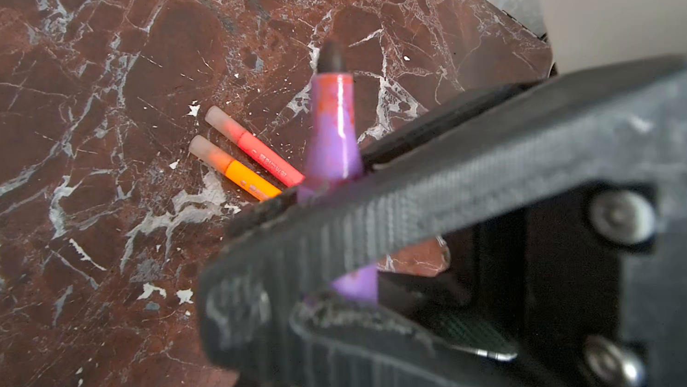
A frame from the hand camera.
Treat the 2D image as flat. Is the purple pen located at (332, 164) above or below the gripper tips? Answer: above
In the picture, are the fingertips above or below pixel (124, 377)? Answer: above
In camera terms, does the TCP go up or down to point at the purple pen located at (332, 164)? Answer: up
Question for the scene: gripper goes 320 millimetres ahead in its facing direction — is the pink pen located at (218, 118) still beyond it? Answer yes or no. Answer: no
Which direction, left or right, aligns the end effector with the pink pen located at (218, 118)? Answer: left
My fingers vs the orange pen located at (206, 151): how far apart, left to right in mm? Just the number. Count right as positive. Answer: -111
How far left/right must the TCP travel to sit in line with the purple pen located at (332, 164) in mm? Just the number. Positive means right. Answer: -2
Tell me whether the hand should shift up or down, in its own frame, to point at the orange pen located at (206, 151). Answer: down
